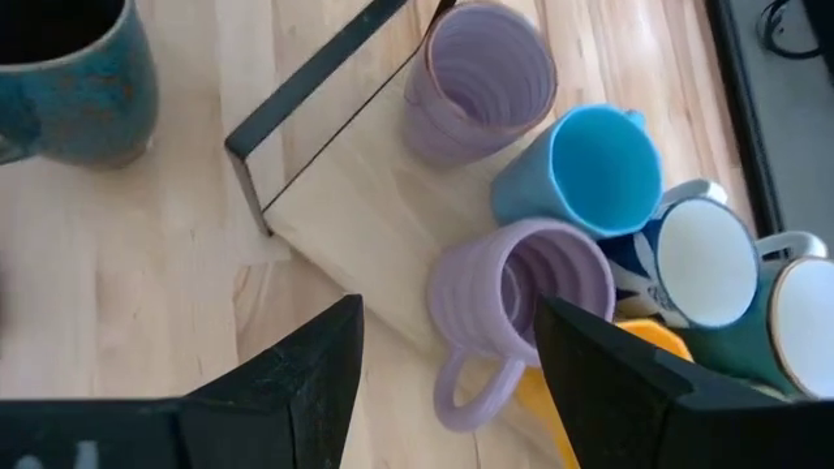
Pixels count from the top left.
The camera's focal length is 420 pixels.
As the camera sees it, are both 'the gripper isn't left of the dark mug at <80, 95>' and 'the dark mug at <80, 95> isn't right of the gripper' true? -> yes
A person facing the same way as the camera: which side of the dark mug at <80, 95> is the ribbed lilac mug at <482, 82> on for them, left or right? -> right
Turn the image a quarter turn anticlockwise: which of the dark mug at <80, 95> or the green mug at <772, 349> is then nearer the right-hand edge? -> the green mug
If you reflected this image in a mirror held along its side edge, would the reflection show the green mug at <772, 349> to the left or right of the ribbed lilac mug at <482, 82>? -> left
